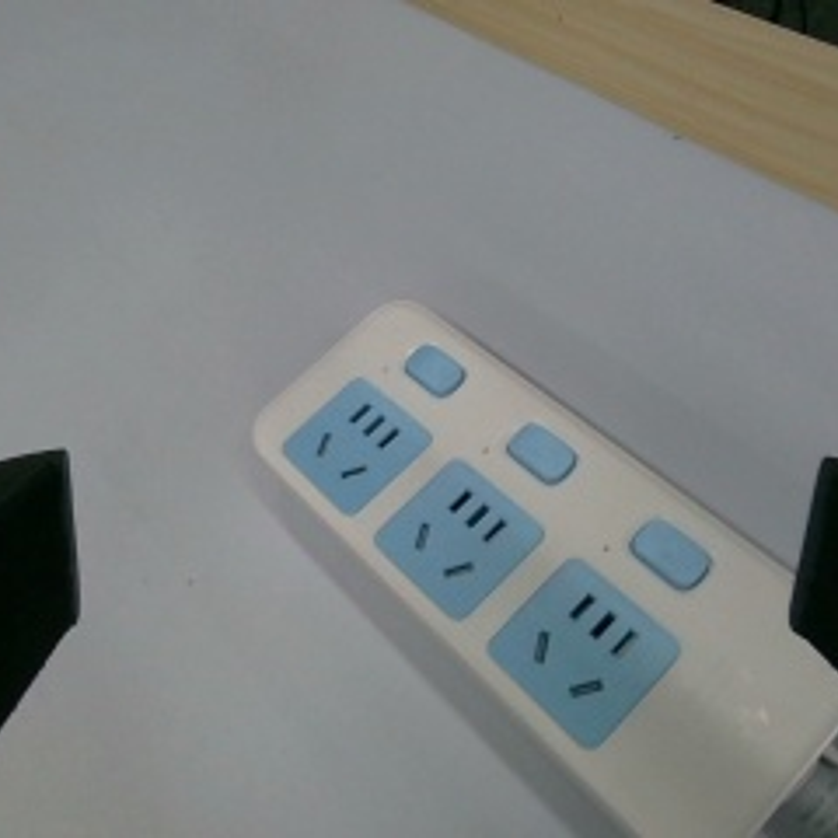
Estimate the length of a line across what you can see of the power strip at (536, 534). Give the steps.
Real size: about 16.4 cm
Edges: (339, 342), (794, 786)
Apparent size = sqrt((794 - 339)^2 + (786 - 342)^2) = 636 px
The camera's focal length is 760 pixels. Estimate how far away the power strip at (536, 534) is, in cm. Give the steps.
Distance from the camera = focal length * real size / apparent size = 760 * 16.4 / 636 = 19.6 cm
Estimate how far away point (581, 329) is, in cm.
25.8
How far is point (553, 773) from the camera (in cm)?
19.6
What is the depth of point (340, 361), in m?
0.239
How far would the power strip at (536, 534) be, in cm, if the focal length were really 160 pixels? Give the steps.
Distance from the camera = focal length * real size / apparent size = 160 * 16.4 / 636 = 4.1 cm
